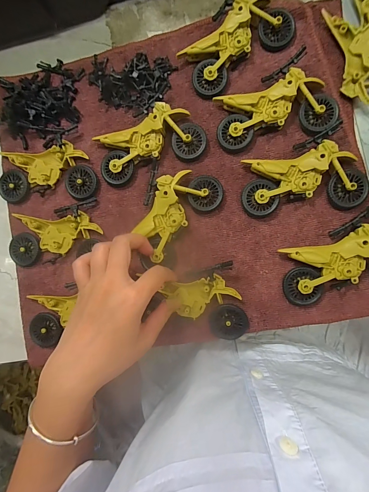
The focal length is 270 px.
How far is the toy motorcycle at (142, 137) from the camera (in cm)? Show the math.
Edges: (109, 146), (187, 110)
Physical span ≈ 9.2 cm
Span in the image = √((187 - 109)² + (146 - 110)²) = 86 px
Distance from the camera = focal length × physical span / span in the image = 270 × 9.2 / 86 = 28.9 cm
